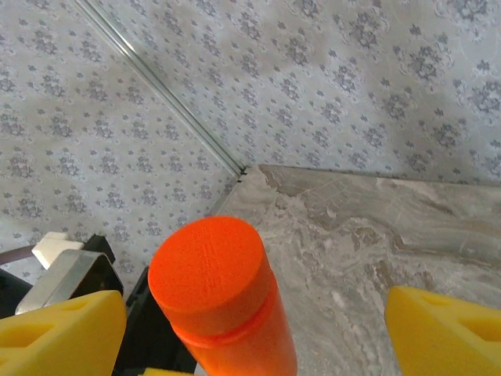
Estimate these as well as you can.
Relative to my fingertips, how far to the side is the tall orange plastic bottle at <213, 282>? 1.2 cm left.
